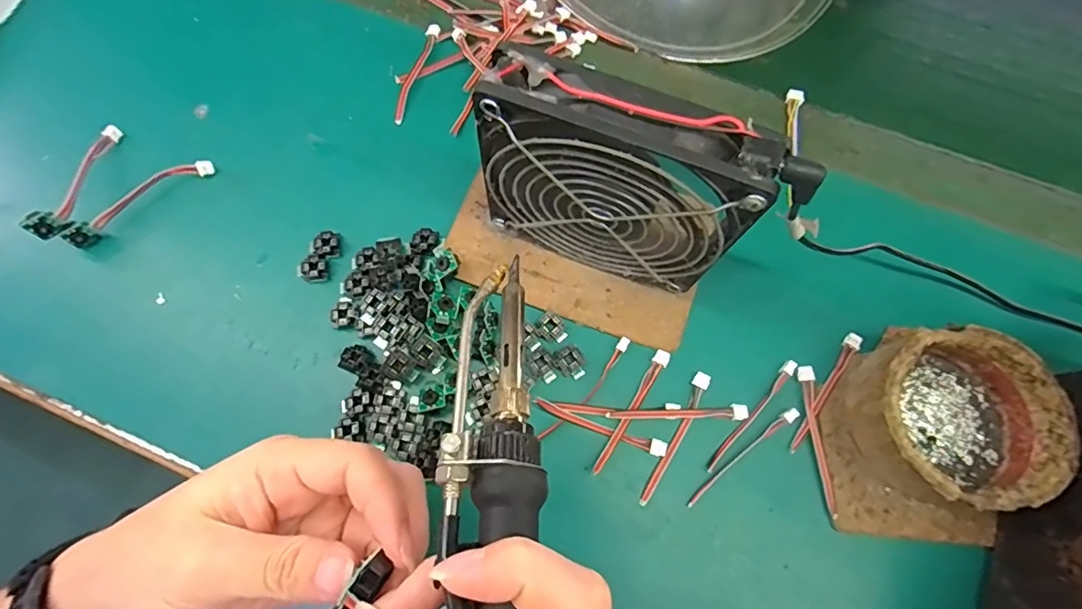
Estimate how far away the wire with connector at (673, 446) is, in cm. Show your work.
Opposite edges: (704, 373), (642, 506)
Physical span ≈ 7.7 cm
Span in the image = sqrt((704 - 642)^2 + (506 - 373)^2) = 147 px
Focal length ≈ 520 px
Depth = focal length * physical span / span in the image = 520 * 7.7 / 147 = 27.2 cm
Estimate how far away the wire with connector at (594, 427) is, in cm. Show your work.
Opposite edges: (533, 402), (666, 449)
Physical span ≈ 7.4 cm
Span in the image = sqrt((666 - 533)^2 + (449 - 402)^2) = 141 px
Depth = focal length * physical span / span in the image = 520 * 7.4 / 141 = 27.3 cm
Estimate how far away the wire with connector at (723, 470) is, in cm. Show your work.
Opposite edges: (686, 502), (798, 410)
Physical span ≈ 7.5 cm
Span in the image = sqrt((798 - 686)^2 + (502 - 410)^2) = 145 px
Depth = focal length * physical span / span in the image = 520 * 7.5 / 145 = 26.9 cm
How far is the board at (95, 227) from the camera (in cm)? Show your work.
Opposite edges: (68, 243), (209, 160)
Physical span ≈ 9.9 cm
Span in the image = sqrt((209 - 68)^2 + (243 - 160)^2) = 164 px
Depth = focal length * physical span / span in the image = 520 * 9.9 / 164 = 31.4 cm
